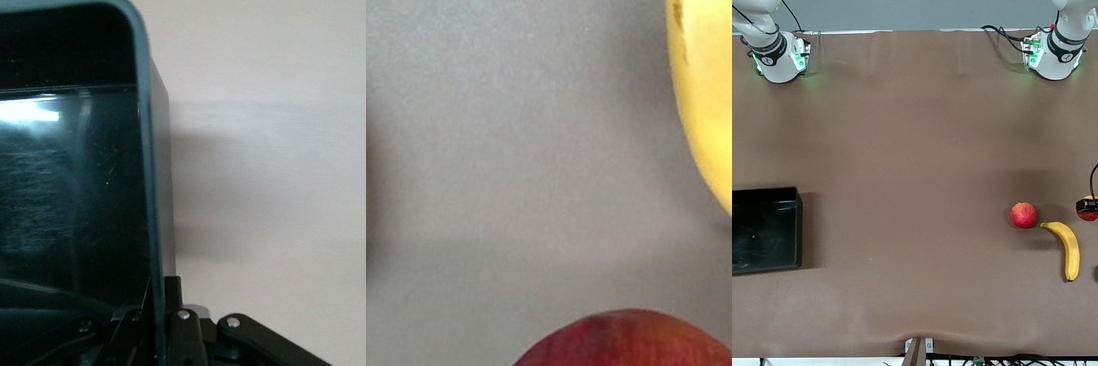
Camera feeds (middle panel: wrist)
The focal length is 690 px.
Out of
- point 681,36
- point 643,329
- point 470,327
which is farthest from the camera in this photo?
point 470,327

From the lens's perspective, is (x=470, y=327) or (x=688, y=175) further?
(x=470, y=327)

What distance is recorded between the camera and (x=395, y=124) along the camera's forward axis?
0.893ft

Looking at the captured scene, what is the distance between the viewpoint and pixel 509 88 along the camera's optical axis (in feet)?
0.860

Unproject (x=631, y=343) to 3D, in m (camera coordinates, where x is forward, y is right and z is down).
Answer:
(0.142, 0.017, 0.033)

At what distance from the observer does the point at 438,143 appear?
0.889 ft

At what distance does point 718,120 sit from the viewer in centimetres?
21.5

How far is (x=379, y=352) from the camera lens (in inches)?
11.60

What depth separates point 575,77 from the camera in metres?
0.257

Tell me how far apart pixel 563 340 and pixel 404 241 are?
14.4cm

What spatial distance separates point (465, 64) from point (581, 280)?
0.092 meters

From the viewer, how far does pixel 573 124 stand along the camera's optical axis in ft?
0.856

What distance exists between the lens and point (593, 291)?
0.274 meters

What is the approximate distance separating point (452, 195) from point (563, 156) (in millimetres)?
46

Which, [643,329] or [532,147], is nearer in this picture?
[643,329]

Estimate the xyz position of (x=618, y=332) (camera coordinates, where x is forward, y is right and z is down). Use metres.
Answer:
(0.147, 0.015, 0.032)

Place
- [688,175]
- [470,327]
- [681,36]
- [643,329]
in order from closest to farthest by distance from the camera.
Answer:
[643,329] < [681,36] < [688,175] < [470,327]

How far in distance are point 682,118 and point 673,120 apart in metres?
0.031

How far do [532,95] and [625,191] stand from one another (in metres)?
0.050

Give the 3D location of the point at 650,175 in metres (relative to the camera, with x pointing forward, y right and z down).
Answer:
(0.260, 0.039, -0.003)

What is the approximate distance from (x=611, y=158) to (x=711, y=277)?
61mm

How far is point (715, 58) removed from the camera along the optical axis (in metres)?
0.210
